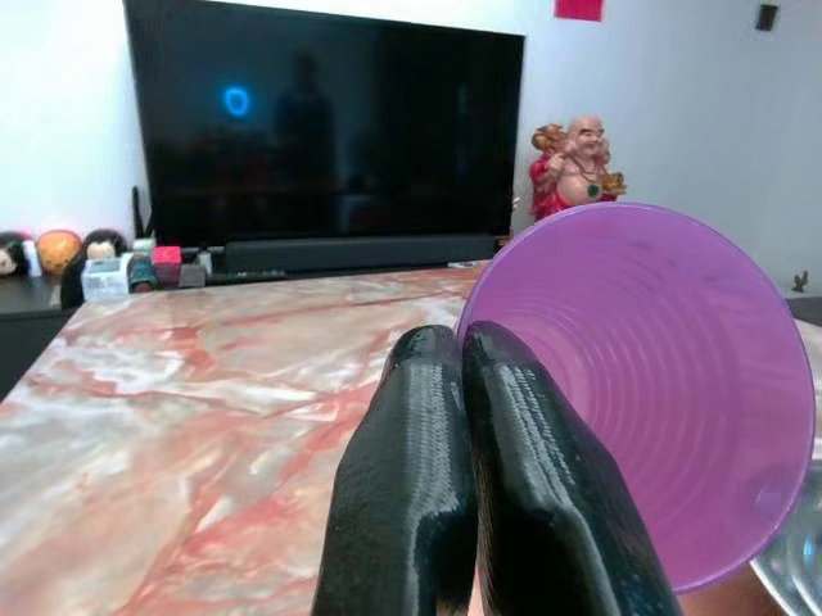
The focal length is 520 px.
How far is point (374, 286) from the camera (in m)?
0.781
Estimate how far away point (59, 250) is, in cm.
129.0
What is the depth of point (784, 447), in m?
0.105
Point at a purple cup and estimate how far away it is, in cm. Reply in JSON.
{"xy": [665, 336], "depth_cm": 13.3}
